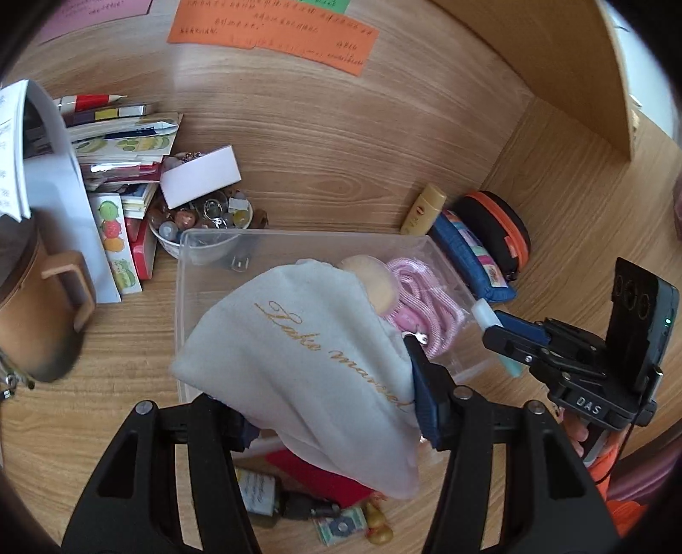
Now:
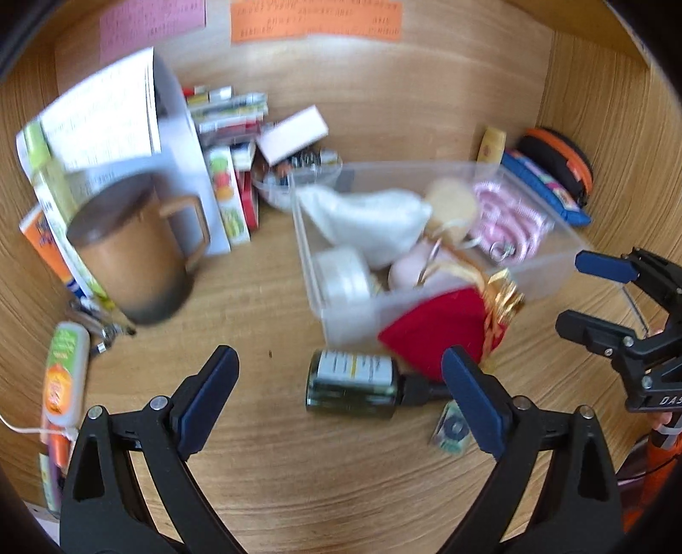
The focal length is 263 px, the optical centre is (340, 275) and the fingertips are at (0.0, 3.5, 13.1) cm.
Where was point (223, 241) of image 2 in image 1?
[113, 292]
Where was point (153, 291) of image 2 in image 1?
[44, 354]
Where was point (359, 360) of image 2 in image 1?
[242, 482]
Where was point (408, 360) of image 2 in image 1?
[293, 477]
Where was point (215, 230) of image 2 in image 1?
[103, 282]
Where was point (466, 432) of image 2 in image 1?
[351, 530]
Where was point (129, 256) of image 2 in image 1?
[16, 327]
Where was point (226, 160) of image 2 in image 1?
[116, 209]
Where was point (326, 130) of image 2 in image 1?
[239, 176]
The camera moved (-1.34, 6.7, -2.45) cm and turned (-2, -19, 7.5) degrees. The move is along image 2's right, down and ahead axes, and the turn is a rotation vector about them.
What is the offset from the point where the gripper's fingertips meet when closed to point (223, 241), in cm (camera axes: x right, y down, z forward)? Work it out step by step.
In image 1: (113, 292)
Lens distortion: too large to triangulate
Estimated depth ≈ 25.5 cm
Right of the camera ≈ -12.3 cm
Down from the camera ≈ -3.6 cm
From the fingertips = (right, down, depth) - fingertips = (-12.3, -3.6, 25.5) - (0.0, 3.5, 13.1) = (-12.3, -7.1, 12.4) cm
Between the fingers? no
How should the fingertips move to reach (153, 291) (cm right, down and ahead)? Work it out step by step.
In image 1: (44, 354)
Lens distortion: too large to triangulate
Estimated depth ≈ 17.6 cm
Right of the camera ≈ -15.4 cm
Down from the camera ≈ 1.3 cm
From the fingertips = (right, down, depth) - fingertips = (-15.4, 1.3, 17.6) - (0.0, 3.5, 13.1) = (-15.4, -2.2, 4.5) cm
Between the fingers? no
